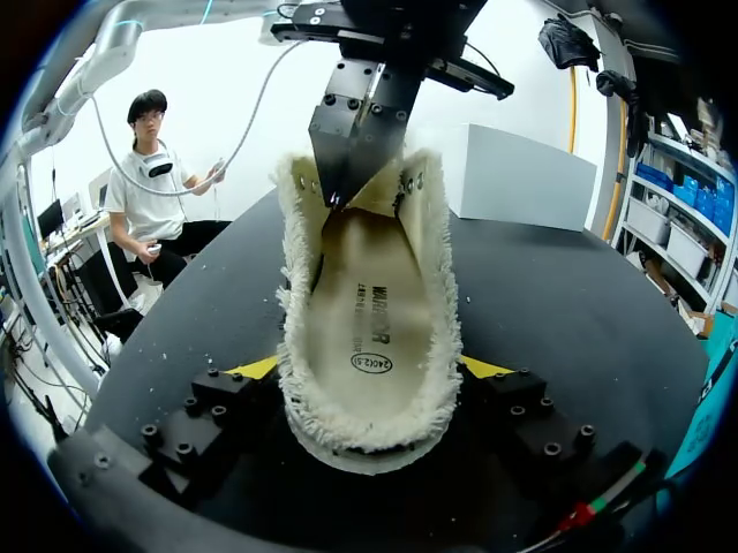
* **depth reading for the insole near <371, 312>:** 13 centimeters.
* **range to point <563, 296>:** 17 centimeters.
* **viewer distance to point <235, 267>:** 21 centimeters.
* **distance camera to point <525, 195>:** 31 centimeters.
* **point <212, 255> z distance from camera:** 24 centimeters.
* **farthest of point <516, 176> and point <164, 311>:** Point <516, 176>.
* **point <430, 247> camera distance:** 10 centimeters.
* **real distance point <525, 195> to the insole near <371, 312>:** 33 centimeters.
